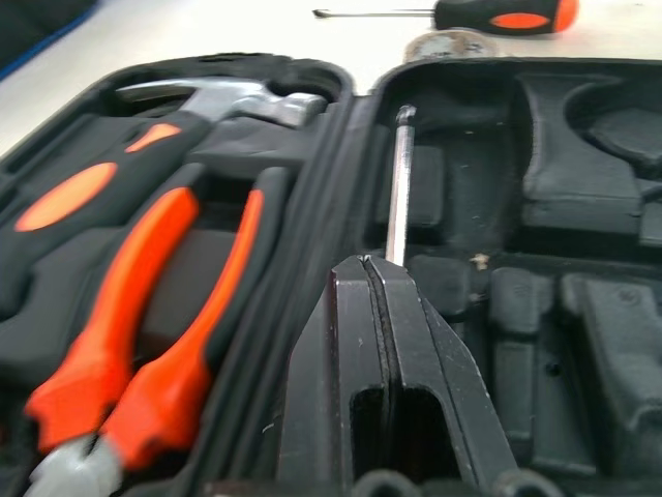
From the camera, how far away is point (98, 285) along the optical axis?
123 millimetres

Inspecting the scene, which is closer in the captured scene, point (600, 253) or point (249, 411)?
point (249, 411)

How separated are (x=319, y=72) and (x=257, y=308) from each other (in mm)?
135

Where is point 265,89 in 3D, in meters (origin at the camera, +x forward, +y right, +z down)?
(0.196, -0.032, -0.079)

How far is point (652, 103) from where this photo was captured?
0.163 metres

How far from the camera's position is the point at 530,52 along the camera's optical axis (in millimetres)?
242

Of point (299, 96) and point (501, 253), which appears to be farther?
point (299, 96)

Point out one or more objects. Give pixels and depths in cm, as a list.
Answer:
- screwdriver (393, 186): 14.9 cm

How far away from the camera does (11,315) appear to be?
0.405ft

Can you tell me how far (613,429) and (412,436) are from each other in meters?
0.057

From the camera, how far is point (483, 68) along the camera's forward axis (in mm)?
180

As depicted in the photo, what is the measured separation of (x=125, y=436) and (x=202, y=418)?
17 mm

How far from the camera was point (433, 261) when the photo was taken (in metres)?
0.119

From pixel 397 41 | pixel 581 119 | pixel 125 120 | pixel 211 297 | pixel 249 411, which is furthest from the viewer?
pixel 397 41

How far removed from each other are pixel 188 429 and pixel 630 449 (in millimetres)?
97

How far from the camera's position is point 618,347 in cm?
9.7

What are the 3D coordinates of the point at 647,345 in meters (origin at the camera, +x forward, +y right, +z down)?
(0.097, 0.076, 0.022)

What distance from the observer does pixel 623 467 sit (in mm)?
85
